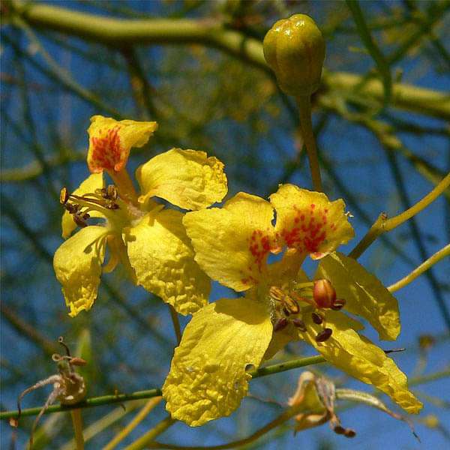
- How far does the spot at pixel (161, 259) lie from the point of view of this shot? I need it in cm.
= 9.0
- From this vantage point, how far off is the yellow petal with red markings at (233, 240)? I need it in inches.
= 3.5
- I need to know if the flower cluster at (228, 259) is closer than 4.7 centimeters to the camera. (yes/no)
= No
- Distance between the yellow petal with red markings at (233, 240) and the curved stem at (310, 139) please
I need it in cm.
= 1.1
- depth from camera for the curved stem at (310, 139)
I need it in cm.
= 8.7
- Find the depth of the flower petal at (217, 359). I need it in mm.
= 85
